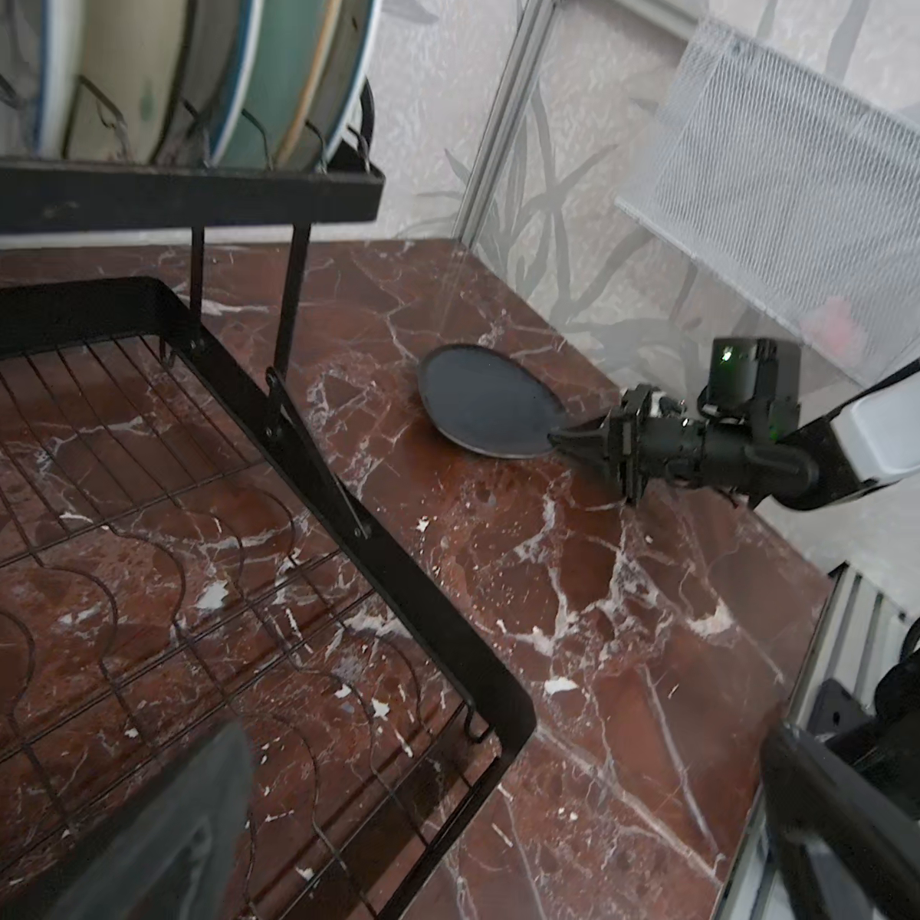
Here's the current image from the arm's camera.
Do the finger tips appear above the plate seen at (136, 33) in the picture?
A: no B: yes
A: no
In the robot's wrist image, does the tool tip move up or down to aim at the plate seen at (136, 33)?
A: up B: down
A: up
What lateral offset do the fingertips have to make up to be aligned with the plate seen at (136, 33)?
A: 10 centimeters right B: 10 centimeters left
B: 10 centimeters left
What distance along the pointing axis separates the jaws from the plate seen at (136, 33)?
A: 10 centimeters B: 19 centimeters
A: 10 centimeters
